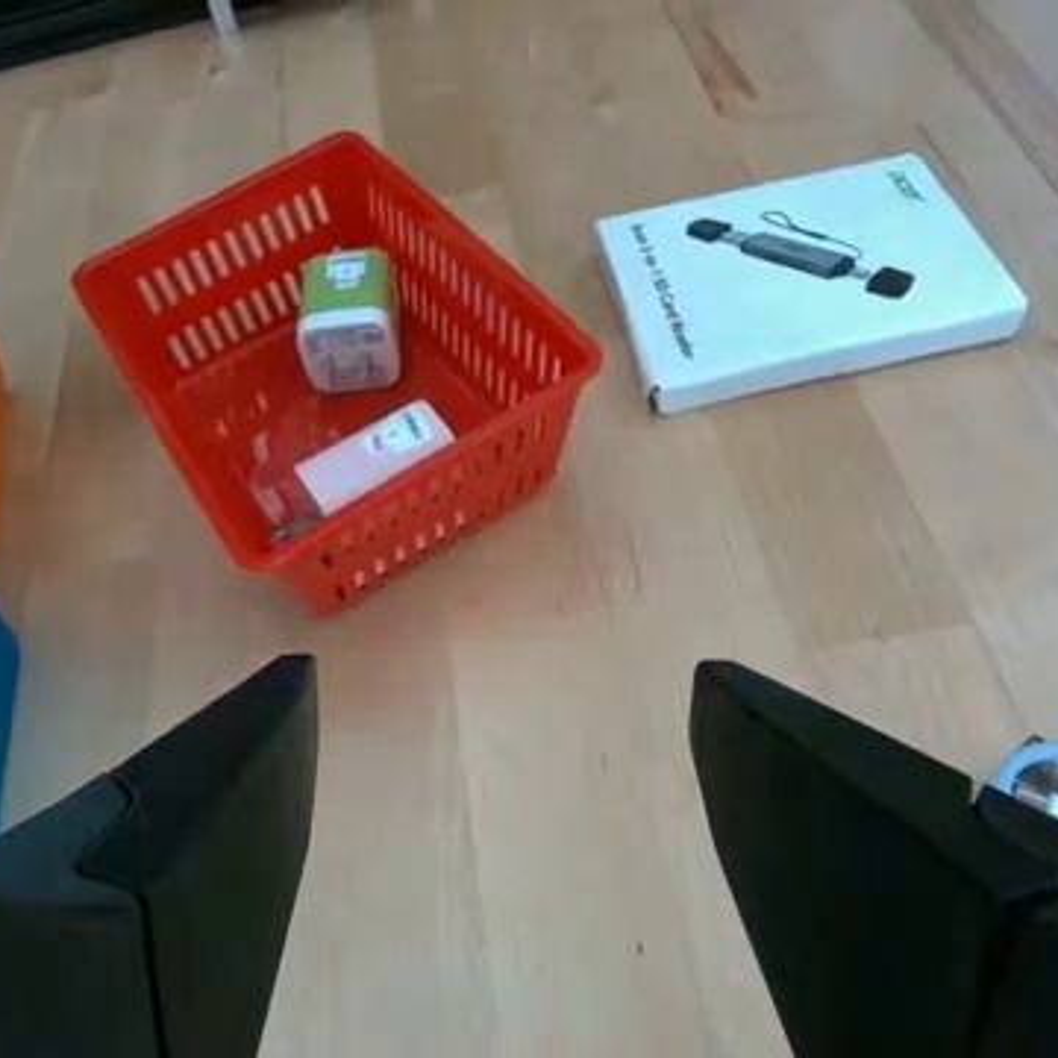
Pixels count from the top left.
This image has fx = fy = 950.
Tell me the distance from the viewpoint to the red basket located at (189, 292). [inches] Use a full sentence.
Relative to the camera, the red basket located at (189, 292) sits at a depth of 13.6 inches.
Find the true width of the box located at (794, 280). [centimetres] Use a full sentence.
The box located at (794, 280) is roughly 11.7 centimetres across.
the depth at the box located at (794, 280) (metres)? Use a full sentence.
In this image, the depth of the box located at (794, 280) is roughly 0.316 metres.
